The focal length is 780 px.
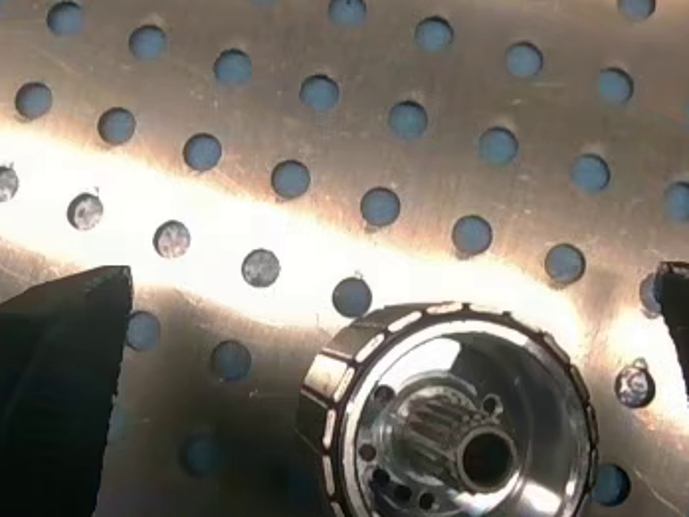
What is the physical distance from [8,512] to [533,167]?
0.113 meters

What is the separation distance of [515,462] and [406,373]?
0.019 m

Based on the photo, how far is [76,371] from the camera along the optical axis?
8.4 centimetres

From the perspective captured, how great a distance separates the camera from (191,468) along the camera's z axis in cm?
13.9

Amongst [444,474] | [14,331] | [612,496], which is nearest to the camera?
[14,331]

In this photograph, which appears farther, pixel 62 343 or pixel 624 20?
pixel 624 20

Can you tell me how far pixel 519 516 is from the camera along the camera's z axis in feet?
0.366

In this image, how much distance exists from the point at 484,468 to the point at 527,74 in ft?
0.265

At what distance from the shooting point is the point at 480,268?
0.148m

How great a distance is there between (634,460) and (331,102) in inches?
3.36

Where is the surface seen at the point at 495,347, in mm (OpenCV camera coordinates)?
(21, 12, 112)

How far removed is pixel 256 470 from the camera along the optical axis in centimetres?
13.9

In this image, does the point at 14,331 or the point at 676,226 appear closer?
the point at 14,331

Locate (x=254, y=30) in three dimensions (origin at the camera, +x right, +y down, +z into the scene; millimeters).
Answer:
(-18, -45, 153)

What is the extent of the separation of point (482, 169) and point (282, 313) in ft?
0.154

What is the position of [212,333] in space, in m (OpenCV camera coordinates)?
(-0.024, 0.013, 0.143)

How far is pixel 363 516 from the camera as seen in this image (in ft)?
0.360

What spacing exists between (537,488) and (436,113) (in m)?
0.072

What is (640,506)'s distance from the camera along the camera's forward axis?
143mm

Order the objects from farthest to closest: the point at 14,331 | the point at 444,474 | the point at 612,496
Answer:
1. the point at 612,496
2. the point at 444,474
3. the point at 14,331

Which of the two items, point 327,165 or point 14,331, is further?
point 327,165

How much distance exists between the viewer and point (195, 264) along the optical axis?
0.476ft

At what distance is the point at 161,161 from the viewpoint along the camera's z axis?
148mm
